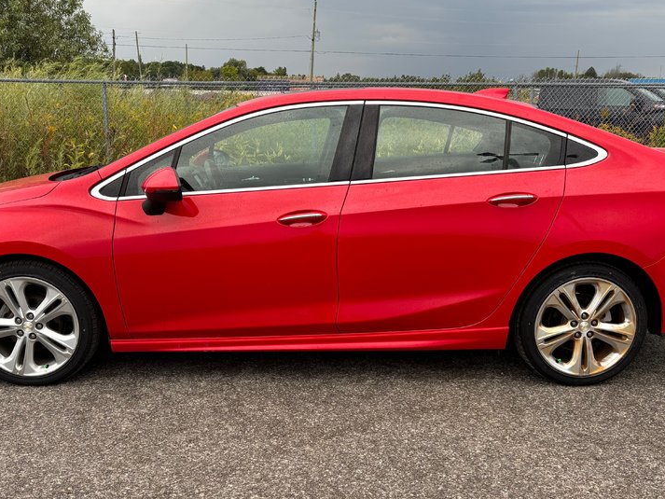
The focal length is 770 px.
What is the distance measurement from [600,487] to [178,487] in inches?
69.4

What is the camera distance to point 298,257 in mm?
4125

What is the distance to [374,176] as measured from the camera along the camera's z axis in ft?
13.9

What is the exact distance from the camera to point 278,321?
4224mm

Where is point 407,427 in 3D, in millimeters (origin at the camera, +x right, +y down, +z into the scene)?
(369, 880, 3784)

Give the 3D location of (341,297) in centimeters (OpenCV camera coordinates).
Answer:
(5, 26, 420)

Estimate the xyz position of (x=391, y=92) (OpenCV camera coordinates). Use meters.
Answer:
(0.33, -0.88, 4.43)

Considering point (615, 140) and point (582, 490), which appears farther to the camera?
point (615, 140)

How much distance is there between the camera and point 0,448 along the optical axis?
3519 mm

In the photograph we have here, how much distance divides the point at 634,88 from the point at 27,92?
9.01 m

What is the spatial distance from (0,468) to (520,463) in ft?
7.57

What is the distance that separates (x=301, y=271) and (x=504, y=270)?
109 cm

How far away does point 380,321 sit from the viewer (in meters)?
4.24

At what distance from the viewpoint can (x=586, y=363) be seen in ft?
14.2

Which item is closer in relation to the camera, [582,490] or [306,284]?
[582,490]

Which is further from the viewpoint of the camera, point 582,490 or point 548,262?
point 548,262

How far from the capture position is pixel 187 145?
4.27 m

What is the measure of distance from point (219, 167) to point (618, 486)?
8.40 ft

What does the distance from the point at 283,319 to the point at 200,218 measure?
0.71 meters

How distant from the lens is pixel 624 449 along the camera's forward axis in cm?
358

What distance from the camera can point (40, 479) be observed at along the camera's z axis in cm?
322
